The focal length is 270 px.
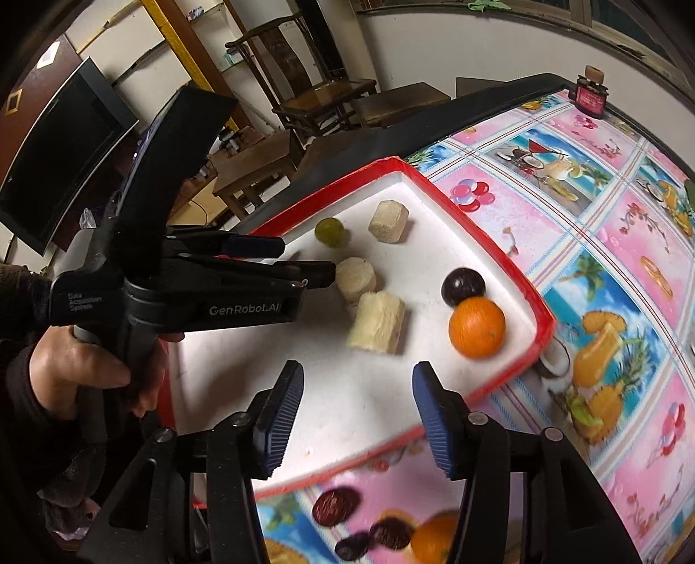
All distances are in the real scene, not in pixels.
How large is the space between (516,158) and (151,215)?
0.319m

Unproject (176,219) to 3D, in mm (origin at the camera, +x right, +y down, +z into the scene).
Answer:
(-1043, -398, 1392)

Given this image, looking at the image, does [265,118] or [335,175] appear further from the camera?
[265,118]

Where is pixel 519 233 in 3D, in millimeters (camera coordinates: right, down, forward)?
(143, -43, 192)

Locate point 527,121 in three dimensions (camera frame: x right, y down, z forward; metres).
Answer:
(0.241, -0.224, 0.259)

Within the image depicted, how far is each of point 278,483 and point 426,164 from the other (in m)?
0.323

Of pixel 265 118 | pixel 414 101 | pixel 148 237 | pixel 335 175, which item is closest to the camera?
pixel 148 237

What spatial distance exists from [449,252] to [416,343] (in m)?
0.077

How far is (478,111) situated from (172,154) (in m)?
0.375

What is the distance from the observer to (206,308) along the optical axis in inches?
3.99

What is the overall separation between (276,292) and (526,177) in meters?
0.258

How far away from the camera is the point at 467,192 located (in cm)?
22.8

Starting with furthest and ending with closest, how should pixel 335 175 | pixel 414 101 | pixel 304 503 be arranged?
pixel 414 101
pixel 335 175
pixel 304 503

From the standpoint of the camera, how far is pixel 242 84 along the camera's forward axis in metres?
1.347

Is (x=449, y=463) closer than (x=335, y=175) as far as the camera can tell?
Yes

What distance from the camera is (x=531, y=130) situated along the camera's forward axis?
24.9 cm

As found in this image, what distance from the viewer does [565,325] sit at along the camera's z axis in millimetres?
146

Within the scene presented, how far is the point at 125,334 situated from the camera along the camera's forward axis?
89 millimetres

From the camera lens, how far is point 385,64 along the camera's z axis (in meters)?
1.456

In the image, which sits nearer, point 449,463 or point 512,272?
point 449,463

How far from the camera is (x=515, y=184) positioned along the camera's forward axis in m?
0.216

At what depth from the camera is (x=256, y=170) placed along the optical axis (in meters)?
0.953

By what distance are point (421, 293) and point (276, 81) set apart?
164.6 centimetres
